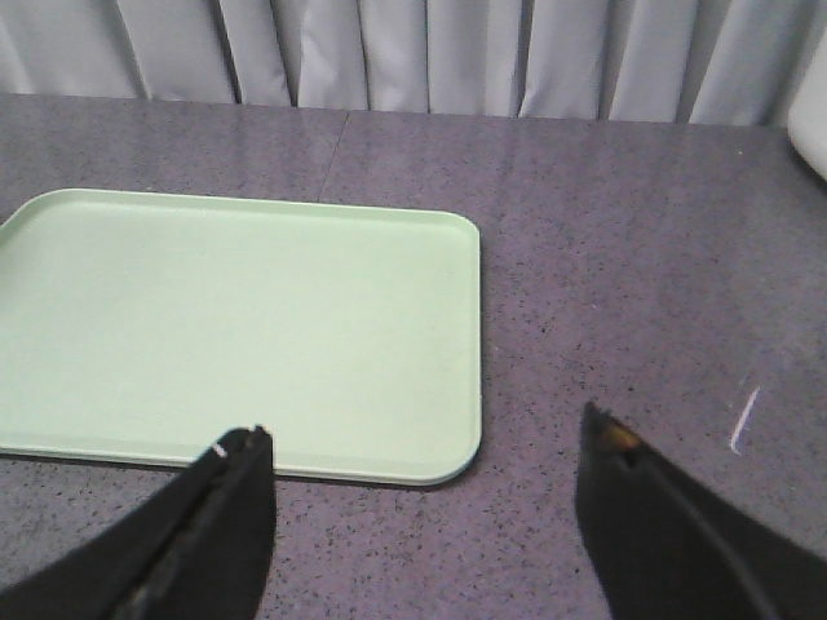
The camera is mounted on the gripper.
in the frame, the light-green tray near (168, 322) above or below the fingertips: above
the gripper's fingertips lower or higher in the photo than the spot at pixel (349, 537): higher
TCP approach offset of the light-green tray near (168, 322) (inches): 11.8
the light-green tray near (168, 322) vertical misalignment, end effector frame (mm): 98 down
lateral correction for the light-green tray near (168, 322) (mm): 168 to the left
